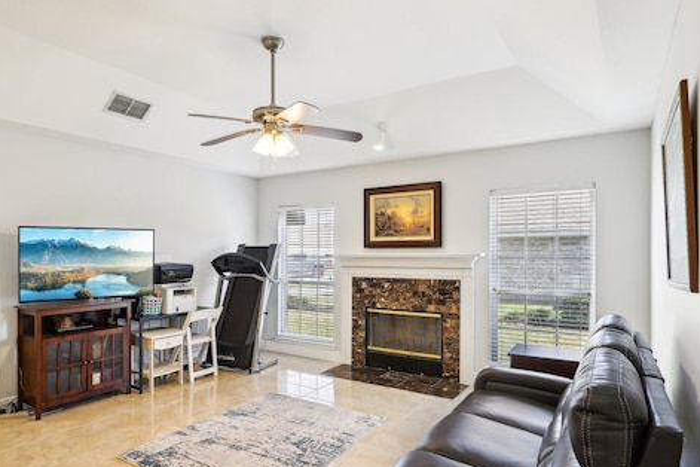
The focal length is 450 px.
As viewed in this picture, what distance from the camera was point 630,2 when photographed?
2.20m

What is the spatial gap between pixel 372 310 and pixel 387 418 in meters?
1.87

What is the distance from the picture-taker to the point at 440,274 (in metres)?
5.25

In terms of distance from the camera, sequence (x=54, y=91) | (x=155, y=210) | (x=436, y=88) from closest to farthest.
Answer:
1. (x=54, y=91)
2. (x=436, y=88)
3. (x=155, y=210)

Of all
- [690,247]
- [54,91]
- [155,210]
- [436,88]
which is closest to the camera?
[690,247]

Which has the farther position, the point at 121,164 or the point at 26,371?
the point at 121,164

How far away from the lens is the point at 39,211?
4.09 m

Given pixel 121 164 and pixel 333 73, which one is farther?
pixel 121 164

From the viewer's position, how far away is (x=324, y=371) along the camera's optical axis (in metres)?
5.47

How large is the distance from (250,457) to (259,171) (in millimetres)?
4116

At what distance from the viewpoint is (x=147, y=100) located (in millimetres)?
4282

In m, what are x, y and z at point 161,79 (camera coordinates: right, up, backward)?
(-1.78, 1.44, -4.08)

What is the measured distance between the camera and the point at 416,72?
4.09 meters

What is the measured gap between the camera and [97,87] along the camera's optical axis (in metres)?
3.87

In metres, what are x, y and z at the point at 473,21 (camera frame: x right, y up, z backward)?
(0.81, 1.43, -3.17)

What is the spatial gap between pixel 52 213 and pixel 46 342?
131cm

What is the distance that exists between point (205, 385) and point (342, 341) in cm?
188

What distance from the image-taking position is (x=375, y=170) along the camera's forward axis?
19.1 feet

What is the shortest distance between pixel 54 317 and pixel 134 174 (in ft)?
5.96

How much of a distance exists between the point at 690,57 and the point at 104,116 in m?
4.38

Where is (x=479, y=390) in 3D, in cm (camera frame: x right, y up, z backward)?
(88, -109, -318)

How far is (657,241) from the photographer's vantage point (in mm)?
3607

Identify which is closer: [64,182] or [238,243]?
[64,182]
